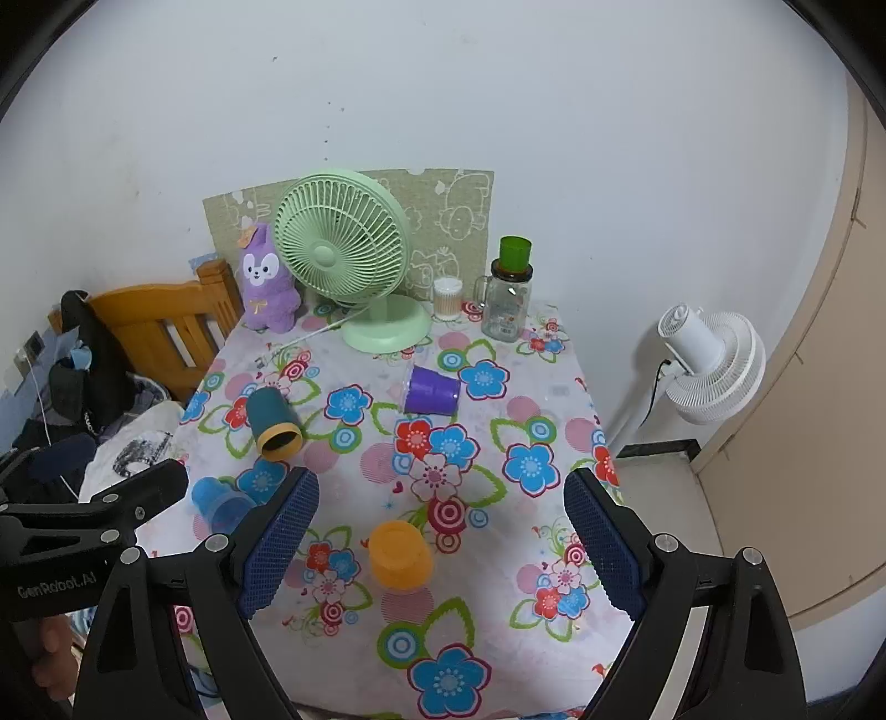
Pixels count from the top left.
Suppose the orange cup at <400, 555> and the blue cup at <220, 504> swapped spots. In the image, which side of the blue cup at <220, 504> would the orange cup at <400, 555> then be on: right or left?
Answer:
left
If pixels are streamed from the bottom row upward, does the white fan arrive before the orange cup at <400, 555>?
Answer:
no
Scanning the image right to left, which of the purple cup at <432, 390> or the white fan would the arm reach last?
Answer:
the purple cup
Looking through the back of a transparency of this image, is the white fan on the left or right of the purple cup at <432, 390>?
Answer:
left
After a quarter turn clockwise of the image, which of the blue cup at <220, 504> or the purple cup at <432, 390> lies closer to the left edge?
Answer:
the blue cup
